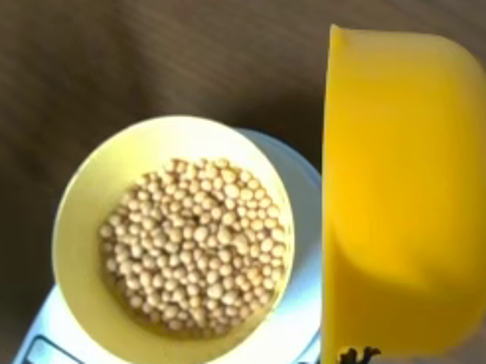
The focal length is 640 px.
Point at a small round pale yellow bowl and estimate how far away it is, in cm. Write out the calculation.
Location: (162, 139)
Endpoints: (88, 156), (257, 325)
Apparent size = sqrt((257 - 88)^2 + (325 - 156)^2) = 239 px
Actual size ≈ 11.7 cm
Depth = focal length * actual size / apparent size = 640 * 11.7 / 239 = 31.3 cm
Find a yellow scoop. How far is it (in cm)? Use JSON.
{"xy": [421, 283], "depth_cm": 9.6}
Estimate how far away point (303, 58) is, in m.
0.391
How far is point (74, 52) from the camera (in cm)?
41.5
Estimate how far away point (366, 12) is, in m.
0.389
